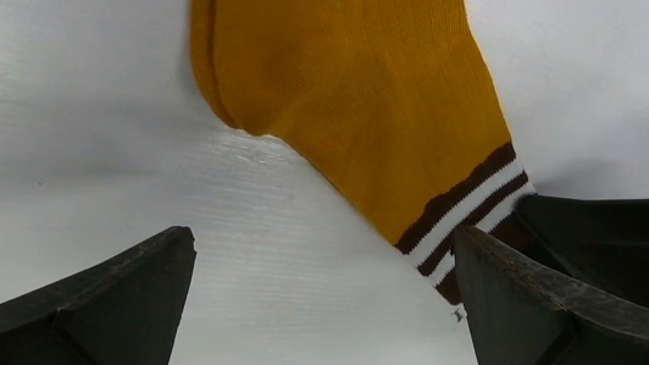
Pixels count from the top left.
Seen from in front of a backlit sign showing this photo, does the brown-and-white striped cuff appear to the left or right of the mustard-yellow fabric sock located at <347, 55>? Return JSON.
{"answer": "right"}
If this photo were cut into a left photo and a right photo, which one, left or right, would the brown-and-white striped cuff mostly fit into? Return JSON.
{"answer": "right"}
